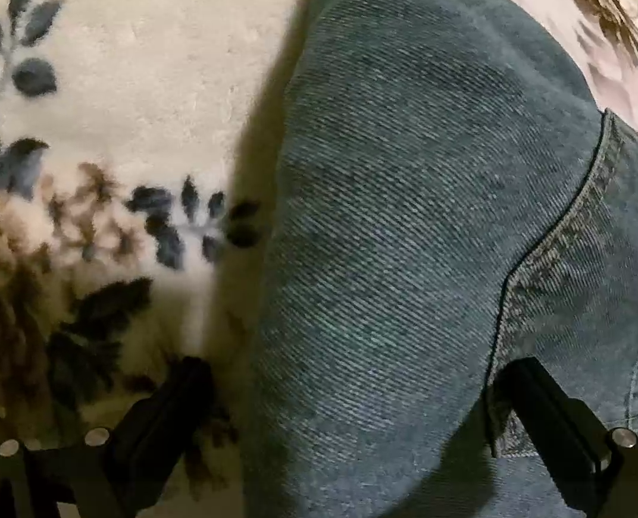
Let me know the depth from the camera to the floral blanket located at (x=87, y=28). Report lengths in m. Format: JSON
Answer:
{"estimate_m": 0.092}
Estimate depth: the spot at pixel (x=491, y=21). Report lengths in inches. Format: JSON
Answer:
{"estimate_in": 3.4}
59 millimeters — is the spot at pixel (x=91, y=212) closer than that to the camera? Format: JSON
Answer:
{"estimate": false}
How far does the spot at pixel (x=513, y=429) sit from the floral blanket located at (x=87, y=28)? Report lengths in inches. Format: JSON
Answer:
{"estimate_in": 8.1}
